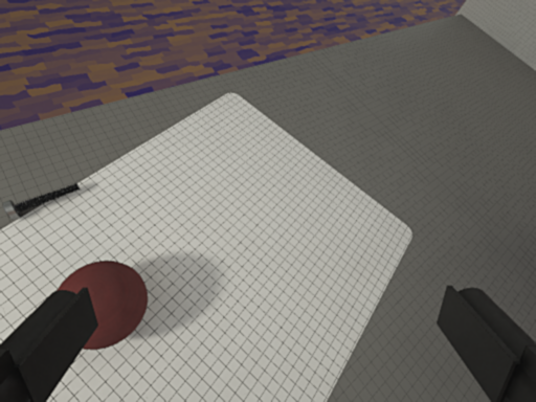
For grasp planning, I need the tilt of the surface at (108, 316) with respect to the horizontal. 35°.
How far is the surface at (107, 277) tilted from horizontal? 25°.
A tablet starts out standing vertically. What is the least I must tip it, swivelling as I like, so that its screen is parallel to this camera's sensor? 57°.
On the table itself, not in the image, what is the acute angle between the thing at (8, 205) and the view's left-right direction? 36°.
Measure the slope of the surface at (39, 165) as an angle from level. 0°.
